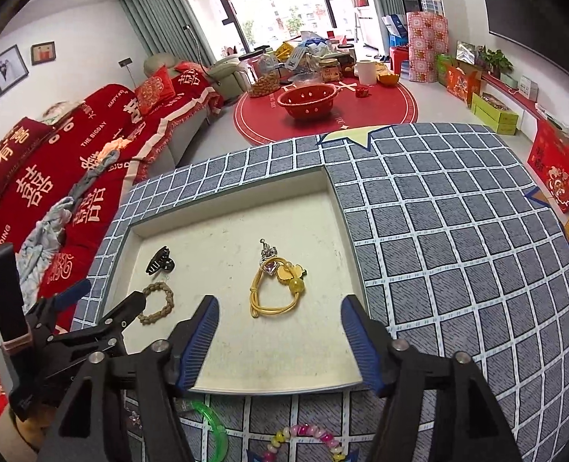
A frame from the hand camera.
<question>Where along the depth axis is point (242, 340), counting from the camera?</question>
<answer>It's about 0.182 meters away.</answer>
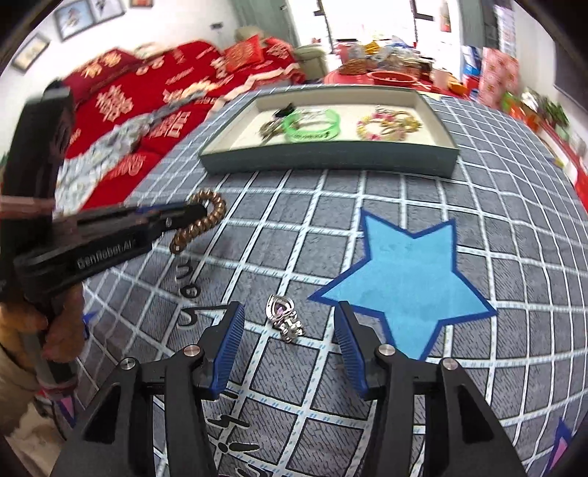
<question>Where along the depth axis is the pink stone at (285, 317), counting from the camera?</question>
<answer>It's about 0.141 meters away.</answer>
